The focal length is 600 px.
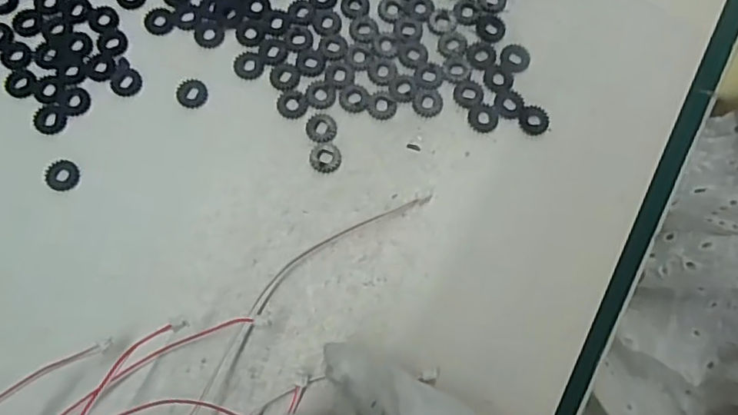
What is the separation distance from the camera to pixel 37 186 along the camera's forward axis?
0.665 feet

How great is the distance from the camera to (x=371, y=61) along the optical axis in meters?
0.218

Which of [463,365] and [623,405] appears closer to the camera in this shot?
[463,365]

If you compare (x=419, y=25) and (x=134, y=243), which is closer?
(x=134, y=243)

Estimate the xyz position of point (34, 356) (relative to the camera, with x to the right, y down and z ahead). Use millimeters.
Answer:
(-105, 47, 188)

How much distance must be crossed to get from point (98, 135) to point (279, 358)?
100 mm

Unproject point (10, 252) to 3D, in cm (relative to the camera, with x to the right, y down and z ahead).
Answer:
(-11.8, 1.5, 19.8)

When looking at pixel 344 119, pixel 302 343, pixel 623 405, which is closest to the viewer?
pixel 302 343

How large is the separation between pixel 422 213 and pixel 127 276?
3.92 inches

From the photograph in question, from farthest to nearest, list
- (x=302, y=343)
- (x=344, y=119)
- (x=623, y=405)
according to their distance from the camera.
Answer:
(x=623, y=405)
(x=344, y=119)
(x=302, y=343)

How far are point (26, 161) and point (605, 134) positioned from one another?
20.1 centimetres

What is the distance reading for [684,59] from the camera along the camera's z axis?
0.722 ft

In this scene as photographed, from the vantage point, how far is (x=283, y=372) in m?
0.190

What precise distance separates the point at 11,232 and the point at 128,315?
0.162 ft

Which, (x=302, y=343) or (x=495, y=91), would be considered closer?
(x=302, y=343)

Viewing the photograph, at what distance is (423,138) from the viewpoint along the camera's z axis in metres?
0.211

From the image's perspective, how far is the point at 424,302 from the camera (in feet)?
0.643

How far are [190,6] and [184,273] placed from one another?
0.326 ft

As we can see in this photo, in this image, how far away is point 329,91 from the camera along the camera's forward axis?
21.4 cm

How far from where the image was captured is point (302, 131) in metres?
0.211

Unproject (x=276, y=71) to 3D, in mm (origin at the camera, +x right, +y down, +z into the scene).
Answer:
(-33, -49, 216)

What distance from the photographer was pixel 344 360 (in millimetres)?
167

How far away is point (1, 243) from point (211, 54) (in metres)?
0.095
